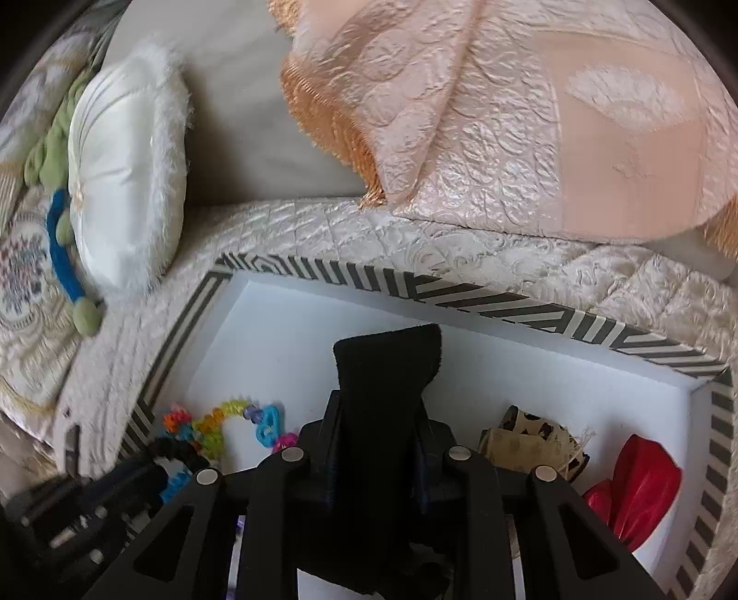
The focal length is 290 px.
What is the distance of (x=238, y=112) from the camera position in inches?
9.65

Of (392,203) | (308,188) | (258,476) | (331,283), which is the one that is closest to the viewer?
(258,476)

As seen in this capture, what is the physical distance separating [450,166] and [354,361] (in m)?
0.151

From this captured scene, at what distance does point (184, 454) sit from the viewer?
11.4cm

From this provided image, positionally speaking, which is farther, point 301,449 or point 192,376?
point 192,376

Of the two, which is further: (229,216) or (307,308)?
(229,216)

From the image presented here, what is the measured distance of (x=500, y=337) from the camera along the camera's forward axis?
12.9 centimetres

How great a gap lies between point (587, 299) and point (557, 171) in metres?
0.080

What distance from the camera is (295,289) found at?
18.5 cm

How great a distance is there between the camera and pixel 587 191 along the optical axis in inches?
5.03

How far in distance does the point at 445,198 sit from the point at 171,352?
225mm

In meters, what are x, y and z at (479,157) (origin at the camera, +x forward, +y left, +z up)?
(0.163, -0.072, 0.096)

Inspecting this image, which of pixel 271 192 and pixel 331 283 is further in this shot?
pixel 271 192

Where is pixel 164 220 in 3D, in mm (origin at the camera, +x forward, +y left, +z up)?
(226, 205, 86)

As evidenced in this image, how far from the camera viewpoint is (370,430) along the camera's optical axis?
92 millimetres

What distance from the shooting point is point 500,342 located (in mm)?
129

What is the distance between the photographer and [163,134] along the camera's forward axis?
0.194m

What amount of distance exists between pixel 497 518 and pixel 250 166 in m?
0.390

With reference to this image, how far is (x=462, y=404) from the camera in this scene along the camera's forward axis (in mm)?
120

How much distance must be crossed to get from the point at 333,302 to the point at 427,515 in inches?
5.19

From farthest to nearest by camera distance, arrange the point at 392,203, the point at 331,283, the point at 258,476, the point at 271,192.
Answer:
the point at 271,192 > the point at 392,203 > the point at 331,283 > the point at 258,476

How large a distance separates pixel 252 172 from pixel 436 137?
0.248 m

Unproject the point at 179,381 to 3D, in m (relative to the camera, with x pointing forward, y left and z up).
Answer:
(0.169, 0.138, -0.056)
